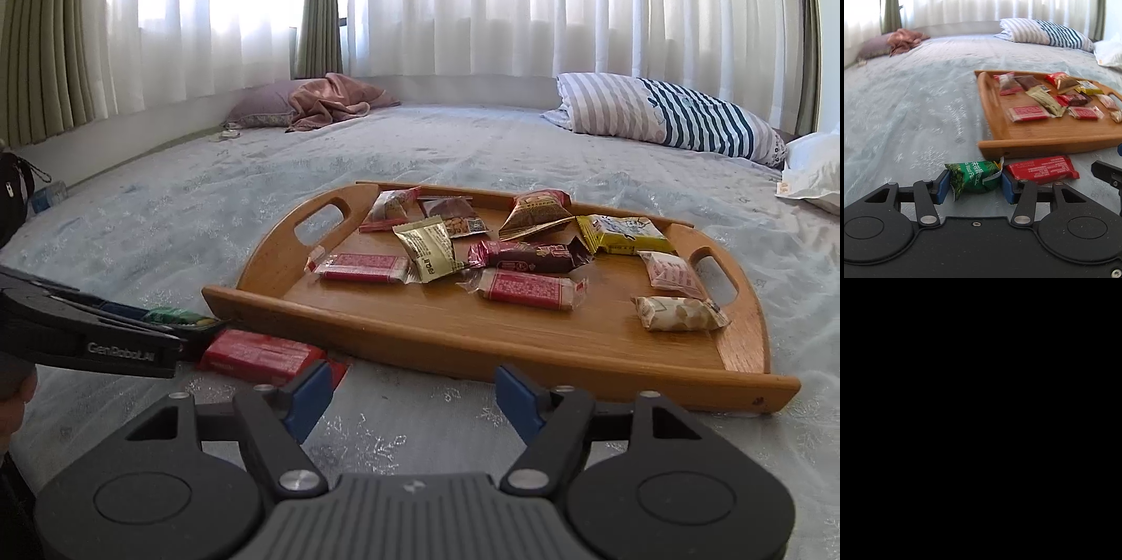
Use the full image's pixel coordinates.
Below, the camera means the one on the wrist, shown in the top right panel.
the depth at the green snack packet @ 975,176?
13.3 cm
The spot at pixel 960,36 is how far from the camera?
121.7 cm
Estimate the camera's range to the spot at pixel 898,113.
25.0 cm
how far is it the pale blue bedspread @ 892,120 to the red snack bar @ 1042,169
23.8 cm
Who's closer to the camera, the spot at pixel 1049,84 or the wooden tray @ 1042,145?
the wooden tray @ 1042,145
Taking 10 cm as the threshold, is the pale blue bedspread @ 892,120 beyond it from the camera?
yes
